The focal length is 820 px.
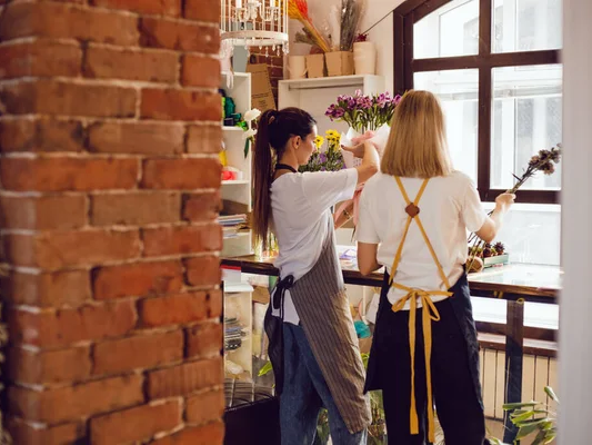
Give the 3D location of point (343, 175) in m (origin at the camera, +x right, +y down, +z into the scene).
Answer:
(0.17, -0.16, 2.85)

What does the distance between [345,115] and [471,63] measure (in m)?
2.51

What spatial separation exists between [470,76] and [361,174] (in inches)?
123

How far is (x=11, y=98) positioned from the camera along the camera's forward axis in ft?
4.39

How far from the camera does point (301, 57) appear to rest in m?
6.27

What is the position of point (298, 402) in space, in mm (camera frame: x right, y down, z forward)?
(8, 639, 2924)

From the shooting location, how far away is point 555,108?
5.52 metres

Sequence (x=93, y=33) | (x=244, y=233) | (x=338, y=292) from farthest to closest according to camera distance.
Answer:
1. (x=244, y=233)
2. (x=338, y=292)
3. (x=93, y=33)

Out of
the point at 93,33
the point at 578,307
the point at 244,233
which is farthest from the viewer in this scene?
the point at 244,233

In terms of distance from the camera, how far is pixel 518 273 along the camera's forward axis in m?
3.23

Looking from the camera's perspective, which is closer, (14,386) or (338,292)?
(14,386)

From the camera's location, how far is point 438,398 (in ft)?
8.48

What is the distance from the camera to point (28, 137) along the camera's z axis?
1.31 m

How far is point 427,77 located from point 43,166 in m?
5.01

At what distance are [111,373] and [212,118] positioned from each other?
499 mm

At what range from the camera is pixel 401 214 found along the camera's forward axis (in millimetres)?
2536

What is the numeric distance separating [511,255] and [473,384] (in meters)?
3.15

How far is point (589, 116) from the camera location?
182 centimetres

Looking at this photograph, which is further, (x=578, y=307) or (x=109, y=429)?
(x=578, y=307)

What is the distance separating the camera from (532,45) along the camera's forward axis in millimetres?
5493

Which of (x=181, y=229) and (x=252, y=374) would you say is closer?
(x=181, y=229)

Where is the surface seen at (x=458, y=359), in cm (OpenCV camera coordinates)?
(50, 42, 254)

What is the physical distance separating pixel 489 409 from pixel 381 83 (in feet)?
11.4
